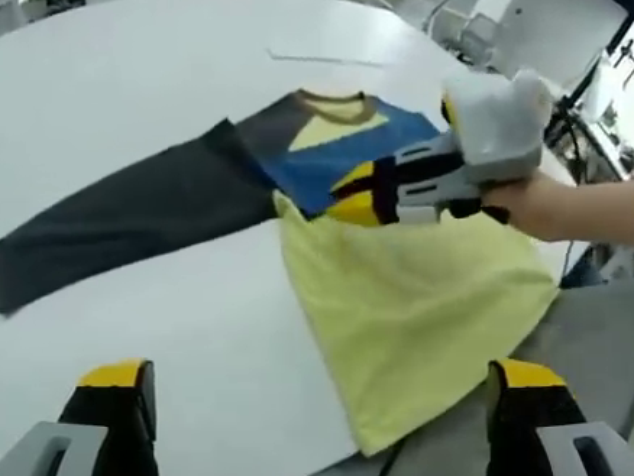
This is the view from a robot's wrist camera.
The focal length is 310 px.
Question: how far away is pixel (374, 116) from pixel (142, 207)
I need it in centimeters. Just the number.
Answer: 36.0

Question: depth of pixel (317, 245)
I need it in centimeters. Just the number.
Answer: 28.7

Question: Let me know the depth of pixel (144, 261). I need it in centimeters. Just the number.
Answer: 23.8

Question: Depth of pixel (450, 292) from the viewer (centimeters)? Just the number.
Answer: 30.1

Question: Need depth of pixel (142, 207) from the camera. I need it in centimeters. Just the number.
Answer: 26.4

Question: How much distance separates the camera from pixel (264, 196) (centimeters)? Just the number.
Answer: 30.9

